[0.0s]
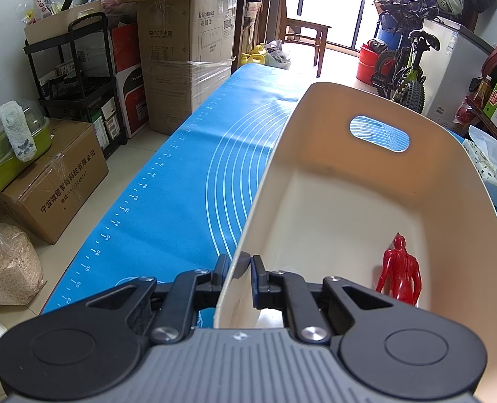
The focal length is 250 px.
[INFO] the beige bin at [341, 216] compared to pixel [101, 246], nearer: pixel [101, 246]
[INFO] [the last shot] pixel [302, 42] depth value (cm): 164
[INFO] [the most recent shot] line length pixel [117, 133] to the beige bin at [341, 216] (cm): 103
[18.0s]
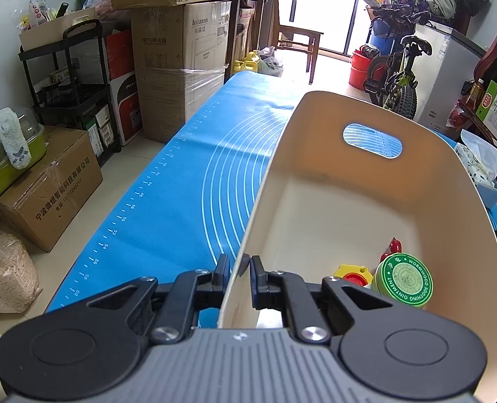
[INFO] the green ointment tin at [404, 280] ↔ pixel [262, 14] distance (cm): 206
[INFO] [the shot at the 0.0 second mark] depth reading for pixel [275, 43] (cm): 161
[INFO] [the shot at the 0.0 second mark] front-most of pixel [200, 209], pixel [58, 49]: pixel [200, 209]
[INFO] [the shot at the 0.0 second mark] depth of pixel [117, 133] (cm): 99
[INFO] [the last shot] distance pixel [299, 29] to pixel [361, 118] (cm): 176
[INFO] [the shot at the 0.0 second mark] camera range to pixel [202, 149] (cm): 34
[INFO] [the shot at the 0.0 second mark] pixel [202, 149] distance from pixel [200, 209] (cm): 10
